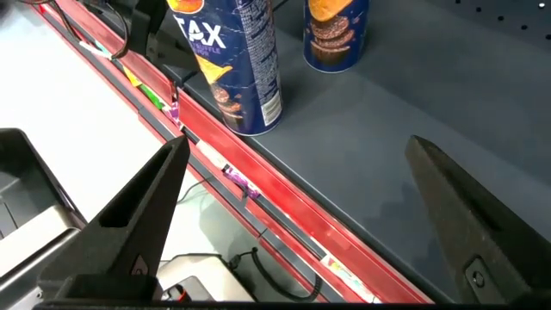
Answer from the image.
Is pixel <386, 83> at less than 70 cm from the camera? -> Yes
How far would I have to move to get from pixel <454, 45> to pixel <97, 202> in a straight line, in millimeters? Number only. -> 1403
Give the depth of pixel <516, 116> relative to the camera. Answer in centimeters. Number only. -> 27.3
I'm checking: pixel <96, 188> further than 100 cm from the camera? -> Yes
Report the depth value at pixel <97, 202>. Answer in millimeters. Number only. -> 1257
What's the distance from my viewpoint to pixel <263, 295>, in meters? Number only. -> 1.025
